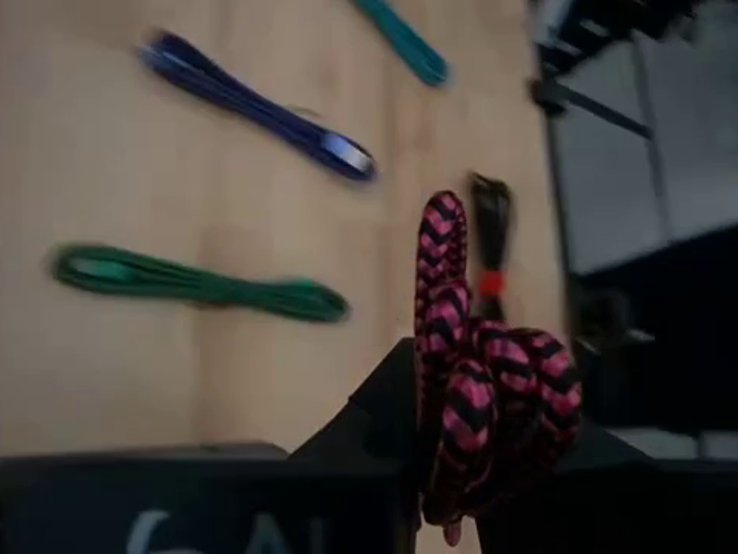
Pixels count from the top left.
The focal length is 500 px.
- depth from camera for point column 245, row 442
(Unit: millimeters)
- Around 301 millimeters.
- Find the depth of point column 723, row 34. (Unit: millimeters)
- Around 3126 millimeters.
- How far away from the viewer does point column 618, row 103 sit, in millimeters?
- Around 2338 millimeters.
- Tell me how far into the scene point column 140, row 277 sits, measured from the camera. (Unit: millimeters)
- Around 283 millimeters.
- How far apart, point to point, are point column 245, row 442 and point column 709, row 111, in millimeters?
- Around 3470 millimeters.
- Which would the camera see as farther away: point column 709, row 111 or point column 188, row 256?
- Point column 709, row 111.
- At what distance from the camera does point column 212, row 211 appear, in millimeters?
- Around 322 millimeters.
